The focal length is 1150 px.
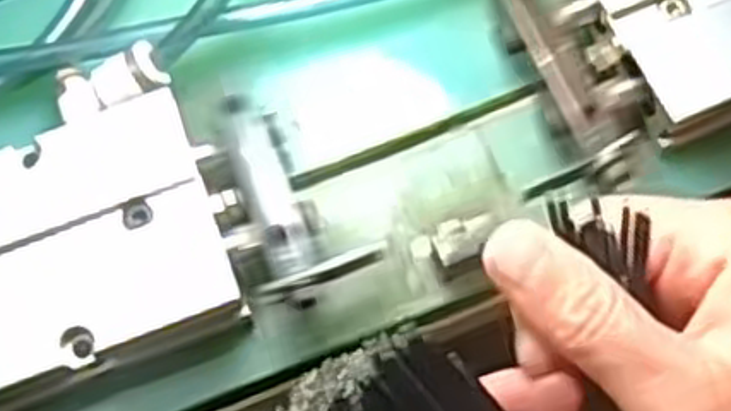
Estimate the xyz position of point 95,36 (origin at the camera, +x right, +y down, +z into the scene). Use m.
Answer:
(-0.069, -0.043, 0.291)

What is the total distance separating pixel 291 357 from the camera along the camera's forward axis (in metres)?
0.273

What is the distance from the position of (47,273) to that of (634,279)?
129 millimetres

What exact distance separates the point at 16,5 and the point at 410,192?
11.1 centimetres

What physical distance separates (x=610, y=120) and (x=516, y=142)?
0.092 ft

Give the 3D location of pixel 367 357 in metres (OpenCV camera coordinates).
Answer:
(0.000, 0.033, 0.255)

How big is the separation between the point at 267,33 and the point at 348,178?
0.043 meters

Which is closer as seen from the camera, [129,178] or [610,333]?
[610,333]

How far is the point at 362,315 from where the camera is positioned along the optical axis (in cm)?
27.5

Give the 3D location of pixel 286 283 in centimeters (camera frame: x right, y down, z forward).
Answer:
(-1.7, 1.7, 25.2)

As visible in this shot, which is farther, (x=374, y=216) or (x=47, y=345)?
(x=374, y=216)

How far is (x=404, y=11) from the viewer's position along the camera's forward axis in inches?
11.78

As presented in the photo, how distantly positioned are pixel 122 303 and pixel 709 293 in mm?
126

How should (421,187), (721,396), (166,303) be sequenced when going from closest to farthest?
1. (721,396)
2. (166,303)
3. (421,187)

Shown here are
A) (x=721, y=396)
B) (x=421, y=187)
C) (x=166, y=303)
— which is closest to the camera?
(x=721, y=396)

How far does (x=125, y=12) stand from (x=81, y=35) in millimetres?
14

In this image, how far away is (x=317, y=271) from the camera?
25.4cm

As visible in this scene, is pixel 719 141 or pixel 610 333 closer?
pixel 610 333

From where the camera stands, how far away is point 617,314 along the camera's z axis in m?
0.236

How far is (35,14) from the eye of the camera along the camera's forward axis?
0.949 ft

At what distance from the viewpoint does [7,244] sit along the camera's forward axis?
0.855 ft

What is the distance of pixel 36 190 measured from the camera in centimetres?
26.6

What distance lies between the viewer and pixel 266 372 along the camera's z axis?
27.3 cm
